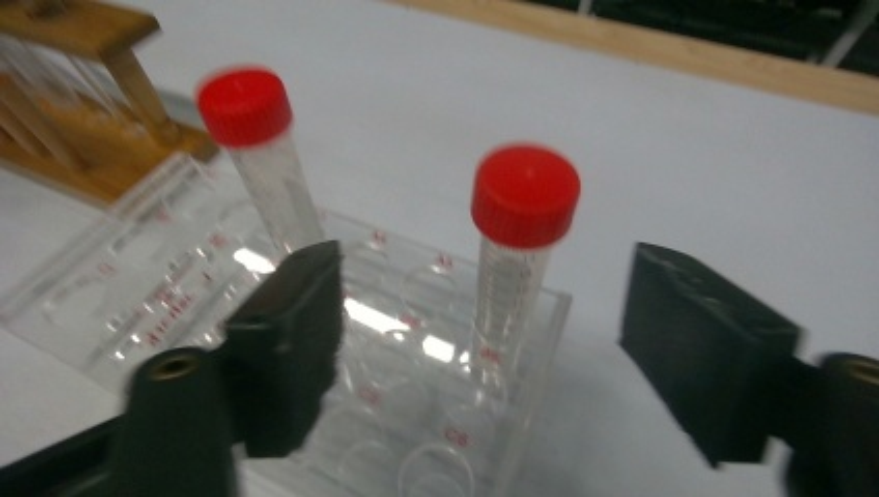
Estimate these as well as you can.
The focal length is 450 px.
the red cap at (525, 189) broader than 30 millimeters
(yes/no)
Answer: no
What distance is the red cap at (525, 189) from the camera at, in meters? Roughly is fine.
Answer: 0.09 meters or so.
